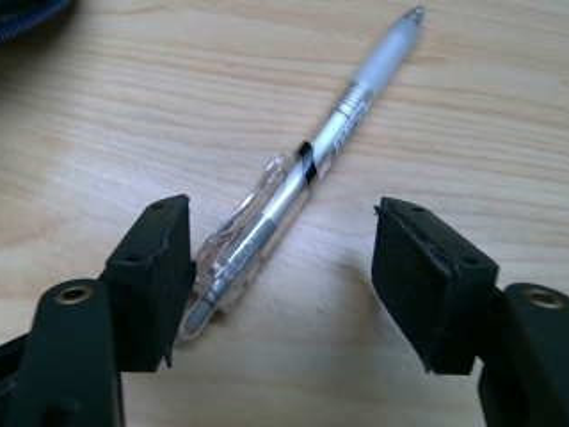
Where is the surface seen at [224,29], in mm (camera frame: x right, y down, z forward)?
(-24, -74, 153)

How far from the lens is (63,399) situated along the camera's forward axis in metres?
0.045

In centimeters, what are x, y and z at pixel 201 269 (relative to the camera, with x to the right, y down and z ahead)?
(-2.2, 1.5, 10.1)

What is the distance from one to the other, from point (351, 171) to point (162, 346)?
8.4cm

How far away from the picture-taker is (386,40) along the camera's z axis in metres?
0.150

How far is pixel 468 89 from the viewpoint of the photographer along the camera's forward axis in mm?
150

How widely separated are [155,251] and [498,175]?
117mm

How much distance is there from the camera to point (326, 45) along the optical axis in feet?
0.505

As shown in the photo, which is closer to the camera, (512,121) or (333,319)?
(333,319)

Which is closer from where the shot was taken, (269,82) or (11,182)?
(11,182)

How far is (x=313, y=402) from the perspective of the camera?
0.100 m

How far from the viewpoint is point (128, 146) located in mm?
127

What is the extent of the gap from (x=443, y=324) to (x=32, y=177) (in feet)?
0.406

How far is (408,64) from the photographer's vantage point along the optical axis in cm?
15.3

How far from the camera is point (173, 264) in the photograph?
0.253 ft

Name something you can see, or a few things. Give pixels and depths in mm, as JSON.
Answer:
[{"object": "table", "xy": [500, 107], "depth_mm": 148}]

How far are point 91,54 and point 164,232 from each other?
106mm

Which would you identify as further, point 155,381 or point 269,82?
point 269,82
